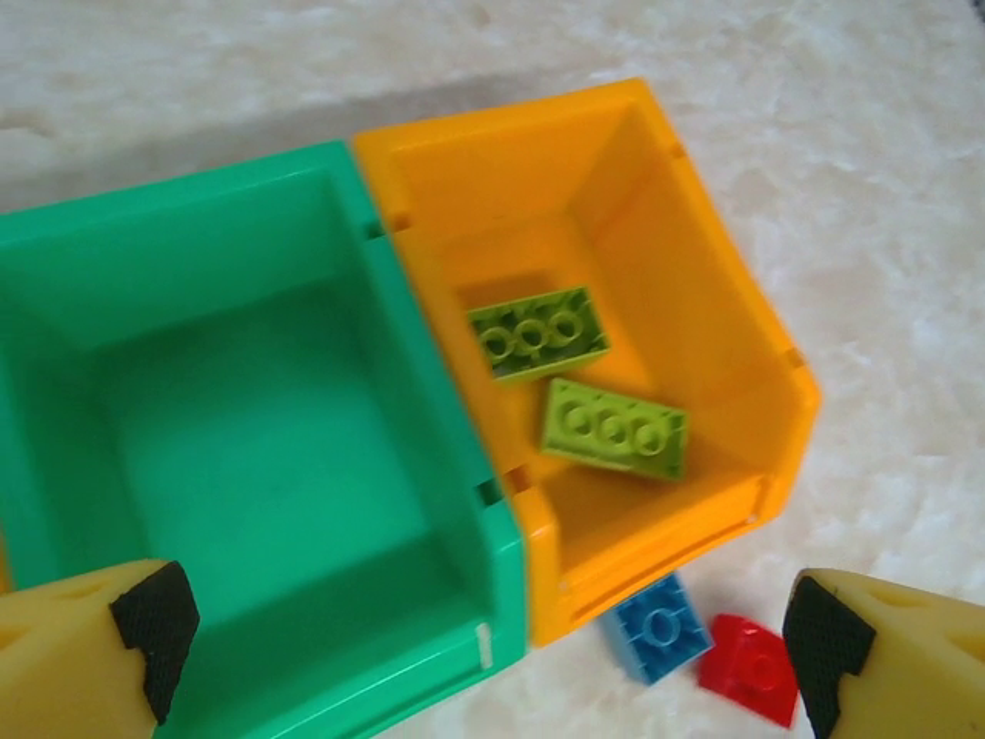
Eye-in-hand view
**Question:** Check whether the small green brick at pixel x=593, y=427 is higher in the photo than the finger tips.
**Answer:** yep

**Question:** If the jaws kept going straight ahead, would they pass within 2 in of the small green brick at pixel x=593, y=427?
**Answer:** nope

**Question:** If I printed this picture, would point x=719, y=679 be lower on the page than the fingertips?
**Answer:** yep

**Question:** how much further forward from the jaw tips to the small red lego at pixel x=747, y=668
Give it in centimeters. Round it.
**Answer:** 9

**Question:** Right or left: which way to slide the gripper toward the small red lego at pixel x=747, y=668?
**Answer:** right

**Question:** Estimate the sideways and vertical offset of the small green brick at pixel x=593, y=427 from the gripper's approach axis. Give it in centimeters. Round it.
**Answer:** right 4 / down 6

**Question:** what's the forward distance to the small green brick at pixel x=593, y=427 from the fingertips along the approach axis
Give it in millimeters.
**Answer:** 151

